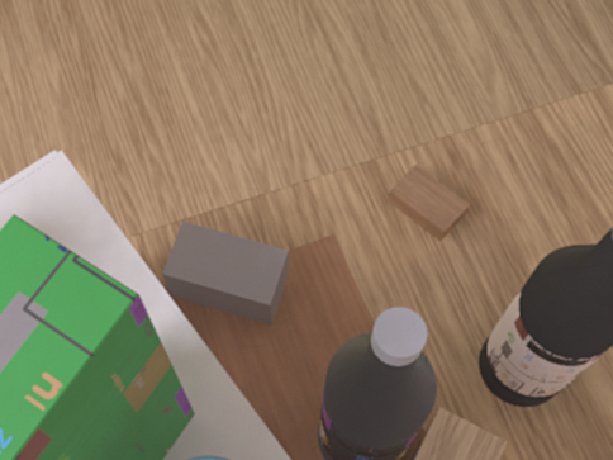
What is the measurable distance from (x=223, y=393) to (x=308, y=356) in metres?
0.26

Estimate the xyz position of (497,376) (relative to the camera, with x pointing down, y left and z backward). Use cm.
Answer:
(12.7, -16.3, -75.0)

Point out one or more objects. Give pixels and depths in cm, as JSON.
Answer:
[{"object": "bottle", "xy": [573, 309], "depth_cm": 59.4}]

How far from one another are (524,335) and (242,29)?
54.55 inches

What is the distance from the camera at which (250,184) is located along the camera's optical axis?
174.0 centimetres

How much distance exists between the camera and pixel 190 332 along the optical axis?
0.55 m

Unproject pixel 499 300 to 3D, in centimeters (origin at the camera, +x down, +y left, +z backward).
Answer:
(6.7, -18.0, -82.0)

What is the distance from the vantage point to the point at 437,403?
2.550ft

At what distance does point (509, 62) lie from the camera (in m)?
1.87

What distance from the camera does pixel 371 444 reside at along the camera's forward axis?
1.952ft

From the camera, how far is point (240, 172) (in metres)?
1.75

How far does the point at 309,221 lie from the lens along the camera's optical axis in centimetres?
85.2

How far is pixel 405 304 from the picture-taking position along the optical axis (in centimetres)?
81.7
